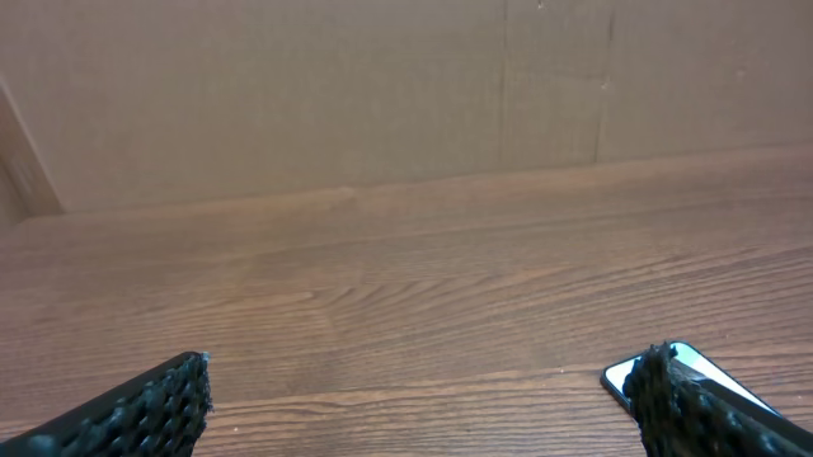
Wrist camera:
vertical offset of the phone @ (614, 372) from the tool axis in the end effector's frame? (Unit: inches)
down 5.6 inches

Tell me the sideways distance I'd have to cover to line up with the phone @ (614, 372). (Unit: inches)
right 5.7 inches

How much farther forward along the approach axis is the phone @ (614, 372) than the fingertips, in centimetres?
about 14.2 centimetres

